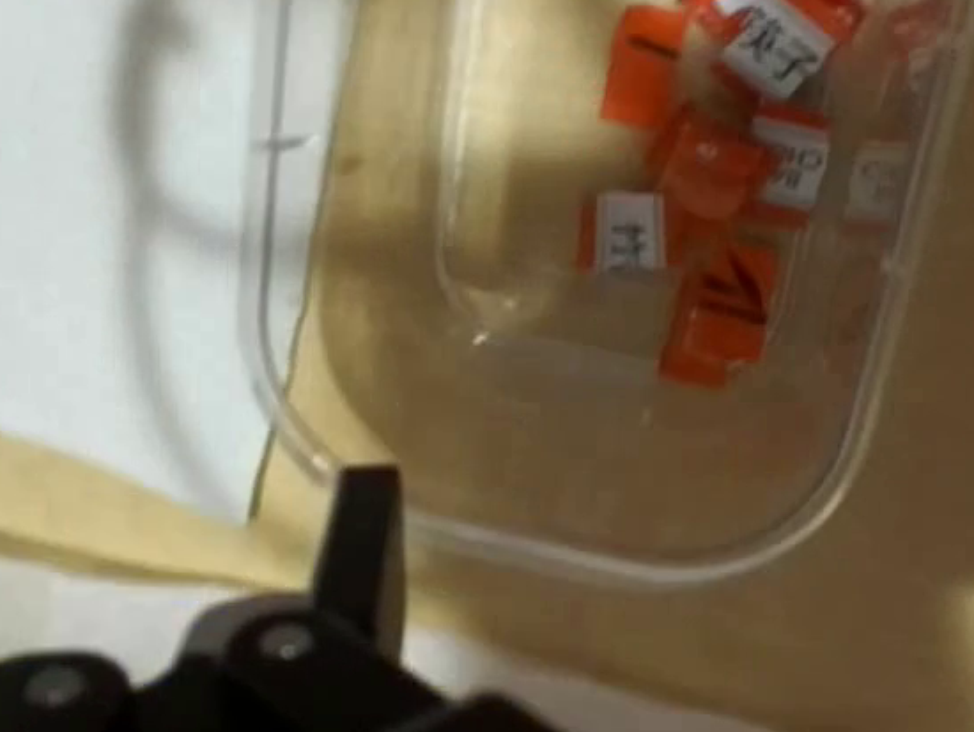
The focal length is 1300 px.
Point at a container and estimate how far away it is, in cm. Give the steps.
Pixel: (452, 358)
Opposite edges: (260, 120), (936, 178)
Apparent size = √((936 - 260)² + (178 - 120)²) = 678 px
Actual size ≈ 17.0 cm
Distance = focal length × actual size / apparent size = 1300 × 17.0 / 678 = 32.6 cm
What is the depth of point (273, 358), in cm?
35.8
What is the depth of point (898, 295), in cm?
31.7
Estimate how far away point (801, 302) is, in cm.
32.3
